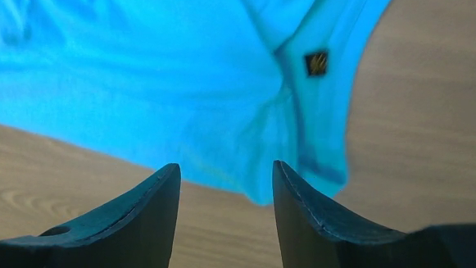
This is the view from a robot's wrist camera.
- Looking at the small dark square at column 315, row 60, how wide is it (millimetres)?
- 14mm
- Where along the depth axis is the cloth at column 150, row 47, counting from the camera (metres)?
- 0.23m
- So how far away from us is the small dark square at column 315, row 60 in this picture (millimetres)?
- 214mm
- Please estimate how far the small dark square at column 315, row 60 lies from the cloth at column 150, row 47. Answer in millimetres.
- 116mm
